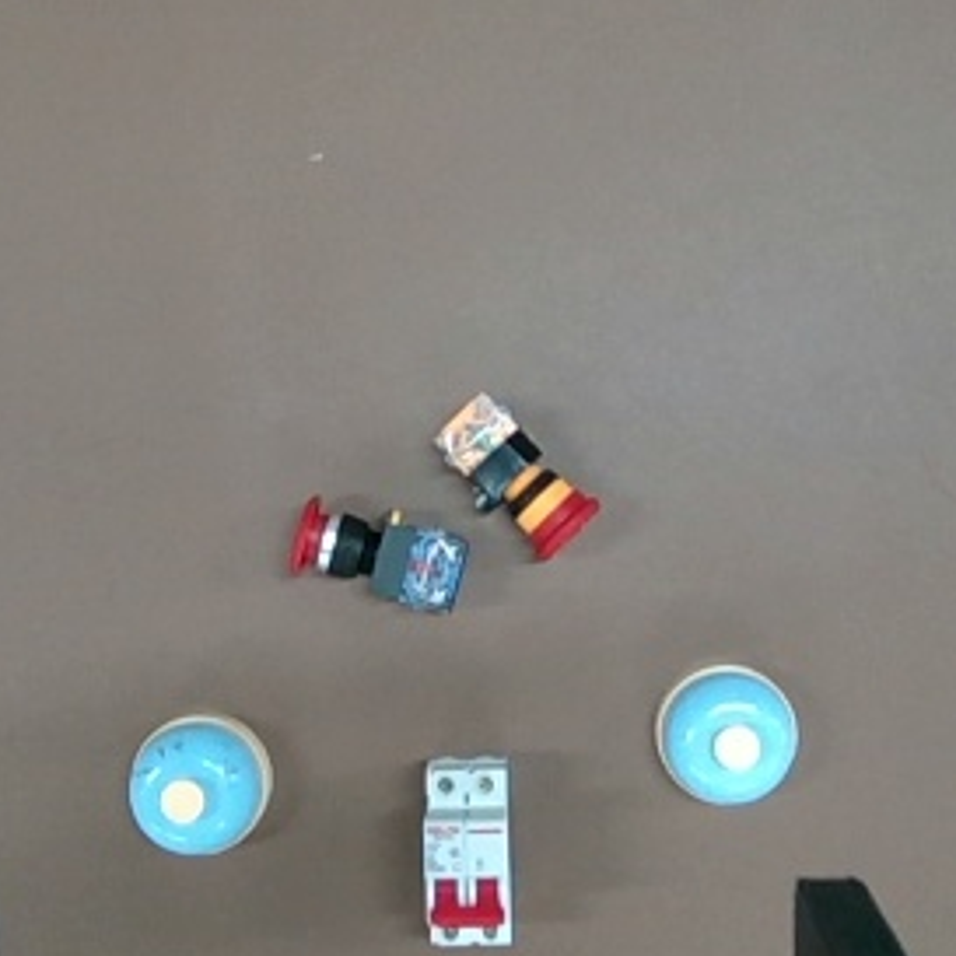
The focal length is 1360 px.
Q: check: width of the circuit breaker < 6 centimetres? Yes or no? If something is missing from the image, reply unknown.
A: yes
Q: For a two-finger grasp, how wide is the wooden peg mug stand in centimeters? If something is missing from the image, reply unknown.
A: unknown
